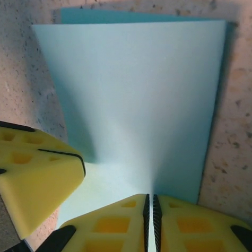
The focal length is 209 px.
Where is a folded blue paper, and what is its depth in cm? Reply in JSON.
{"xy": [137, 103], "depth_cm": 8.2}
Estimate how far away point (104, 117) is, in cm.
10.1
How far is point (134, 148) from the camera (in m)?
0.092
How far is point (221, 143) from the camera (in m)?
0.065
